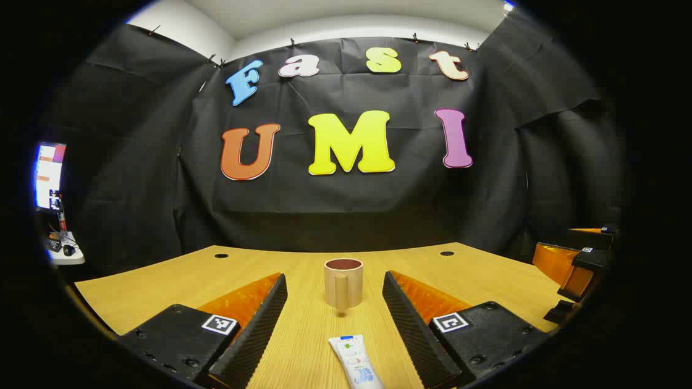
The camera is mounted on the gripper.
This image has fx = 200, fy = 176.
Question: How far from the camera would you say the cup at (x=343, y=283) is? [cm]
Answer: It's about 27 cm away.

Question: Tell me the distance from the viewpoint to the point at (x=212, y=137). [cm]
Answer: About 71 cm from the camera.

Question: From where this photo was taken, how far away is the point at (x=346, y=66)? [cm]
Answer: Roughly 76 cm from the viewpoint.

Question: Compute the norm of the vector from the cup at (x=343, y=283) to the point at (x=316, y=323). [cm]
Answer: Just about 10 cm.

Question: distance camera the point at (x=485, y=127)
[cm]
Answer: It's about 73 cm away.

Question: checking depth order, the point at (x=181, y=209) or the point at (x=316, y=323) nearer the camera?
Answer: It looks like the point at (x=316, y=323) is nearer.

